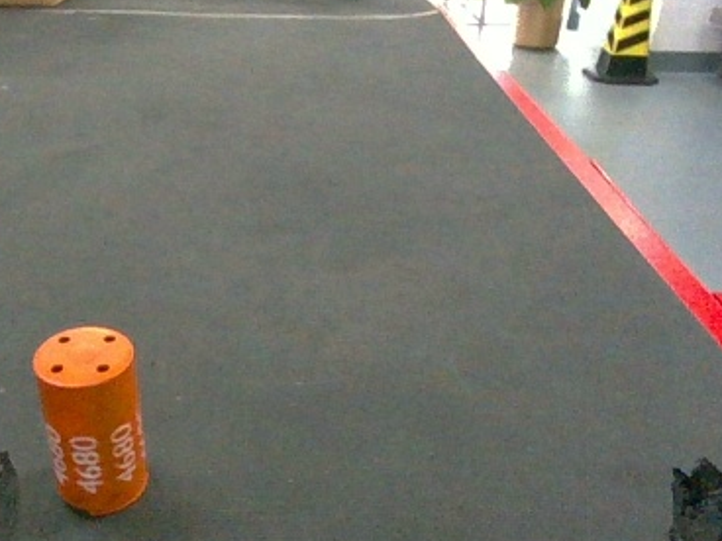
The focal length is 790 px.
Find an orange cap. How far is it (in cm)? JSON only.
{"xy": [91, 420], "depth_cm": 34.3}
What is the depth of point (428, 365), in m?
0.48
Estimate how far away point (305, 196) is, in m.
0.72
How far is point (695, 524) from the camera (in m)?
0.09
